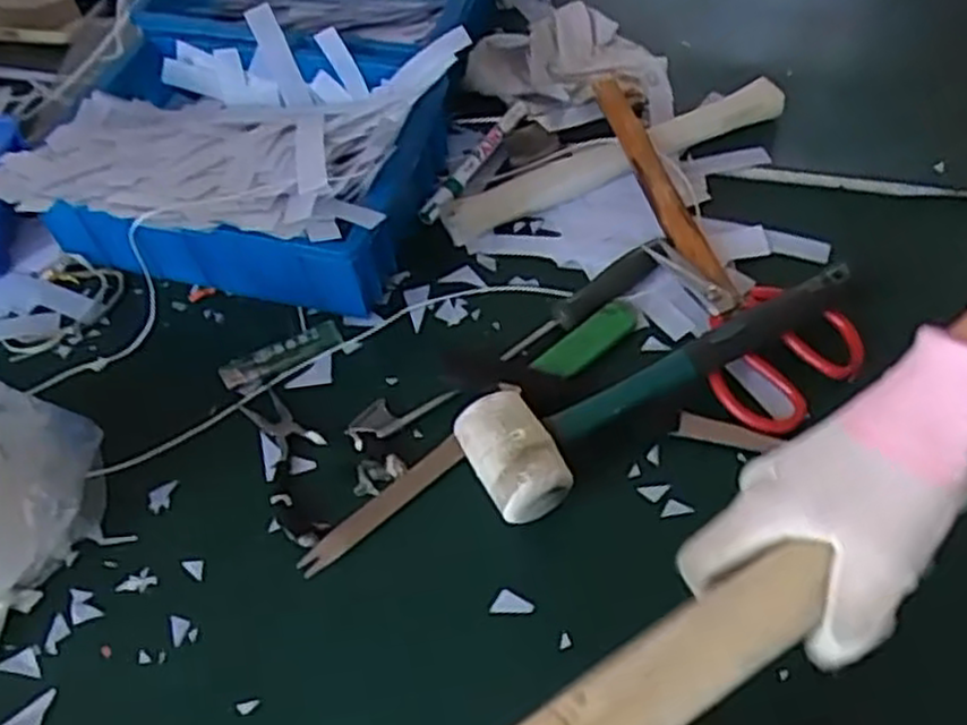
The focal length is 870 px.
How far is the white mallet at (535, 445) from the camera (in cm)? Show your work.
Opposite edges: (488, 498), (844, 264)
Actual span ≈ 27.0 cm
Apparent span = √((844 - 488)² + (498 - 264)²) = 426 px
Depth = focal length × actual span / apparent span = 870 × 27.0 / 426 = 55.1 cm
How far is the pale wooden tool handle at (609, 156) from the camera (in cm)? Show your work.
Opposite edges: (446, 228), (783, 91)
Actual span ≈ 29.2 cm
Apparent span = √((783 - 446)² + (228 - 91)²) = 364 px
Depth = focal length × actual span / apparent span = 870 × 29.2 / 364 = 69.8 cm
